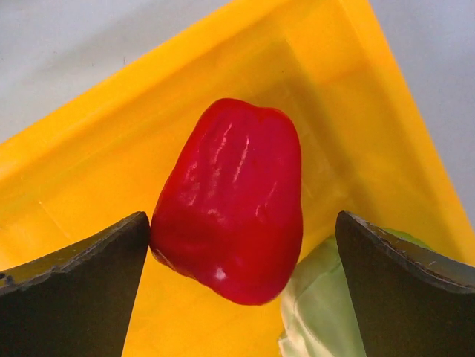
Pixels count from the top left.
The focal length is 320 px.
[request] If someone pokes the left side of the red pepper at pixel [230, 201] from the camera's perspective, does it slide farther or closer with respect to the pale cabbage?
[reply] Closer.
[request] For someone standing opposite the camera and facing it, is the pale cabbage to their left or right of the red pepper at pixel [230, 201]?
[reply] Left.
